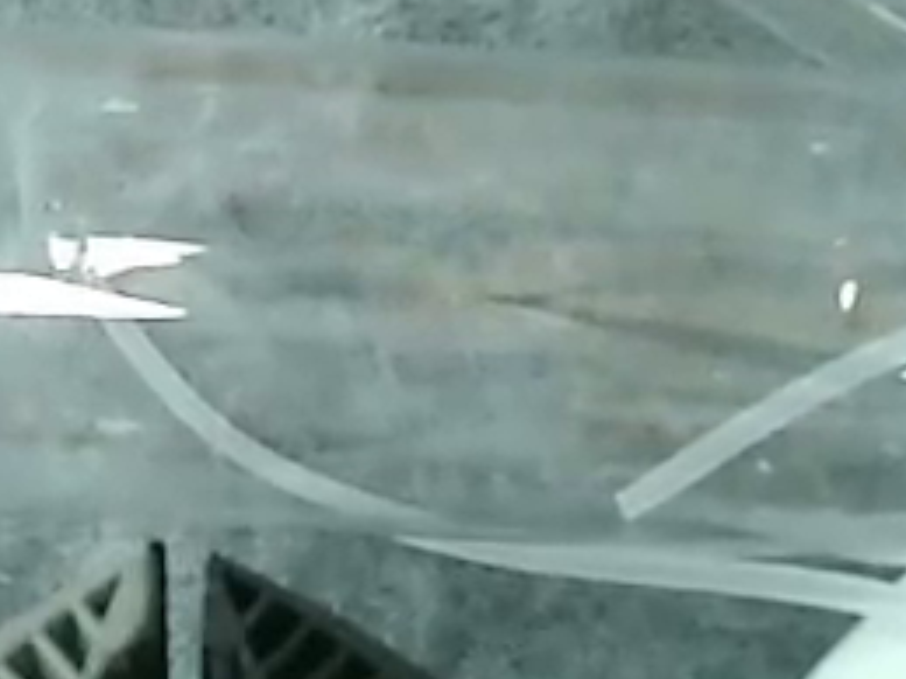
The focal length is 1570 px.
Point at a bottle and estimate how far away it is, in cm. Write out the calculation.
Position in the image: (246, 278)
Opposite edges: (604, 536), (625, 64)
Apparent size = sqrt((625 - 604)^2 + (536 - 64)^2) = 472 px
Real size ≈ 4.8 cm
Distance = focal length * real size / apparent size = 1570 * 4.8 / 472 = 16.0 cm
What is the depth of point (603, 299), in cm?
15.1
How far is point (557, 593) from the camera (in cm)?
15.9
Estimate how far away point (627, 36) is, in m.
0.163
